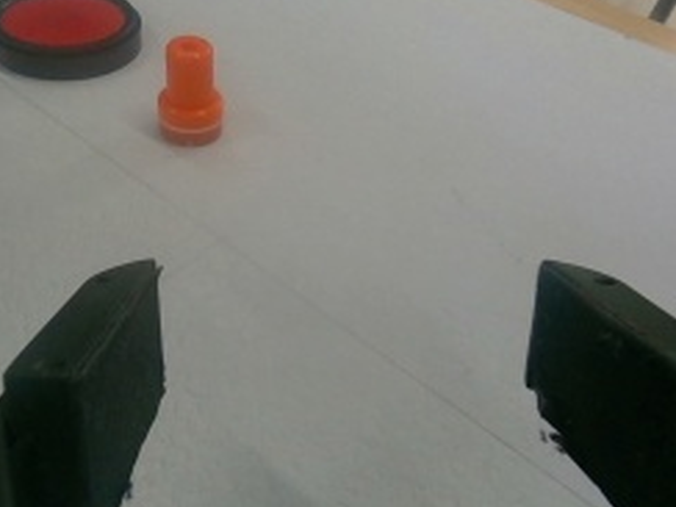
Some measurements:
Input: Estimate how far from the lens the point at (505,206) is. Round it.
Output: Approximately 25 centimetres.
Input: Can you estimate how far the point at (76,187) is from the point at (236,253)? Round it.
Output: Approximately 7 centimetres.
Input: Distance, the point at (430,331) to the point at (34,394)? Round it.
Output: Approximately 15 centimetres.
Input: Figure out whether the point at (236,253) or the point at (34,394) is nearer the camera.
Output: The point at (34,394).
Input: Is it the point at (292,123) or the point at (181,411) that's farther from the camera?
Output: The point at (292,123).
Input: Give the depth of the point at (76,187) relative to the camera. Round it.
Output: Approximately 21 centimetres.
